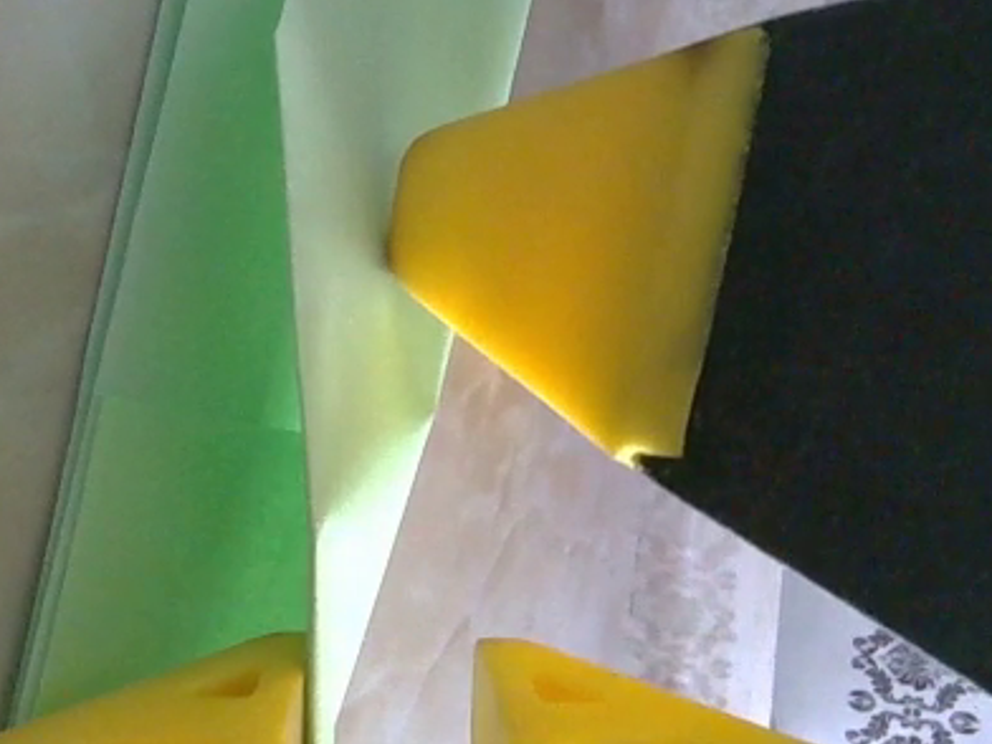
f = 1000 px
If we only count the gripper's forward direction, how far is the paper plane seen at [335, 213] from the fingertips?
23 mm
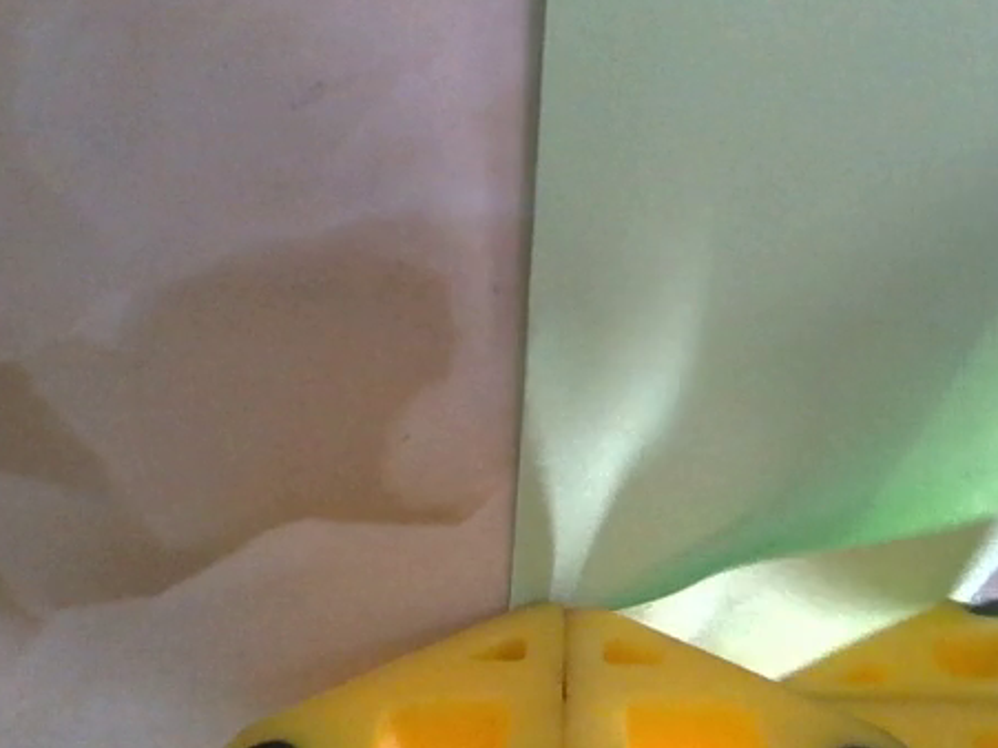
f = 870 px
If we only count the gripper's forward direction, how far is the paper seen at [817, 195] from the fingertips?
21 mm
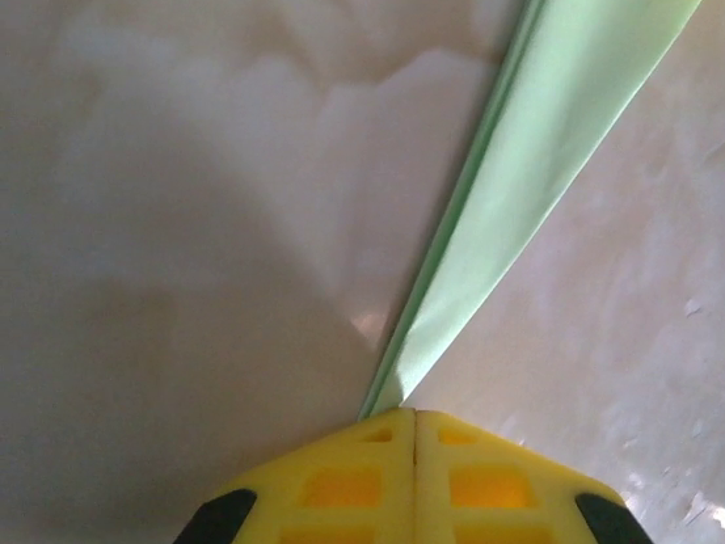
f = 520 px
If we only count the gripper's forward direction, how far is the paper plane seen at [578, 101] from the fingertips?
33 mm
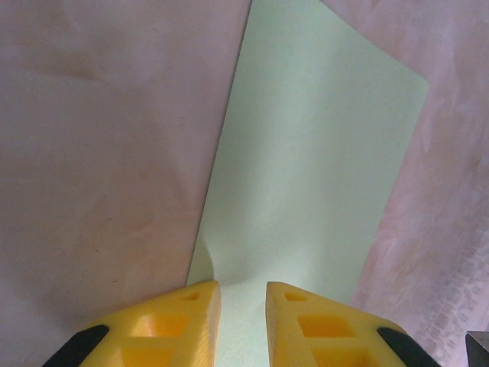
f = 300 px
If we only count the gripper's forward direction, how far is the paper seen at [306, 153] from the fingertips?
23 mm
